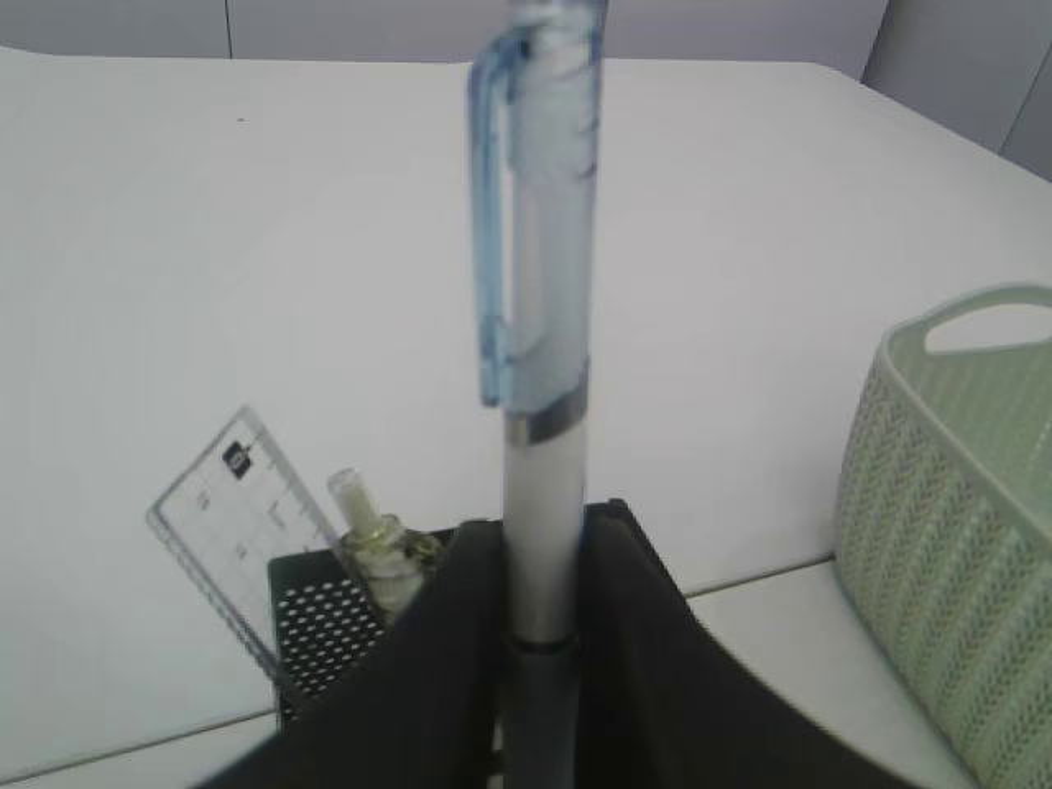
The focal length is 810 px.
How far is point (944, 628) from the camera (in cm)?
23.4
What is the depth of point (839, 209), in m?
0.570
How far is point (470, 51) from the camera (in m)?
0.882
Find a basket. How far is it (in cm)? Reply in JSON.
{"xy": [968, 495], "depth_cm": 21.8}
